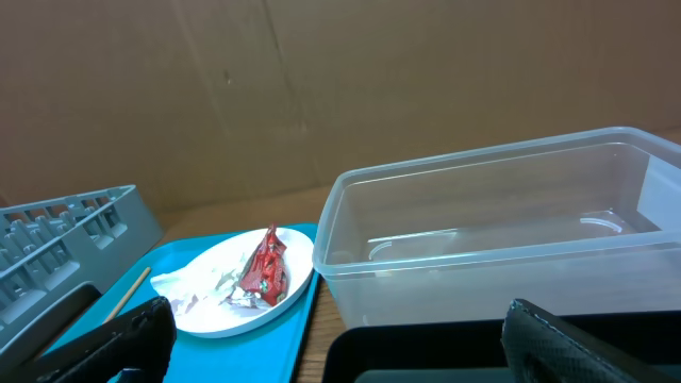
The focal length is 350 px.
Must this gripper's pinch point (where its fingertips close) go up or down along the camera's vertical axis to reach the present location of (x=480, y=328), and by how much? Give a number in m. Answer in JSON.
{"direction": "down", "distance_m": 0.066}

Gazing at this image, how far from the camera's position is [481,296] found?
0.842 ft

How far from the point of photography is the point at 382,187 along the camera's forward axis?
416 mm

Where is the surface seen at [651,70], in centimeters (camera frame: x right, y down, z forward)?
(46.1, -17.5, 50.2)

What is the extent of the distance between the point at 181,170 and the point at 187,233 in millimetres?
140

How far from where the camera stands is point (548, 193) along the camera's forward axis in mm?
395

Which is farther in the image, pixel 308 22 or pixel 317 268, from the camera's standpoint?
pixel 308 22

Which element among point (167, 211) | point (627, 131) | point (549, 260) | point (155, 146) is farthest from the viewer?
point (167, 211)

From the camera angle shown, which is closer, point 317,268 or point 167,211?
point 317,268

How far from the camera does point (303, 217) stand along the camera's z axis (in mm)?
566

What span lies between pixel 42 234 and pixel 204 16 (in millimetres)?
498

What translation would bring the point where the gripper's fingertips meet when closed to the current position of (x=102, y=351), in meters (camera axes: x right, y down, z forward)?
(-0.046, -0.003, -0.027)

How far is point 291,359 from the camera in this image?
30.0 centimetres

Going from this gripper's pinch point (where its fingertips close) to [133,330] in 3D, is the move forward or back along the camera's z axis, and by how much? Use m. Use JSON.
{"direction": "back", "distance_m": 0.017}

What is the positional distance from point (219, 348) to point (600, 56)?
25.13 inches

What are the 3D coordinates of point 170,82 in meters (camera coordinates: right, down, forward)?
(-0.294, -0.189, 0.605)

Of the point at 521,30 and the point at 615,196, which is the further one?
the point at 521,30

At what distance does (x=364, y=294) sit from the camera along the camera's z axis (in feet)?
0.89

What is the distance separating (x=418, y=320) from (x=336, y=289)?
71mm

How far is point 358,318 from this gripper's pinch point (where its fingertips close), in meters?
0.21

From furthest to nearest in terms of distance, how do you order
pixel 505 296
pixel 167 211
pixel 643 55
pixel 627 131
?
pixel 167 211 → pixel 643 55 → pixel 627 131 → pixel 505 296

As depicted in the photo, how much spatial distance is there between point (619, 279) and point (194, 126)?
63.7 cm

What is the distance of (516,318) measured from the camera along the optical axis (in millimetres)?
88

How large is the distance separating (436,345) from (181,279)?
0.32 m

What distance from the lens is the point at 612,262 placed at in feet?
0.75

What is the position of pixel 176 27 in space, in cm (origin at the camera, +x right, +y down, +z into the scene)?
(-26.4, -26.7, 56.1)

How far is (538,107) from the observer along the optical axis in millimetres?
545
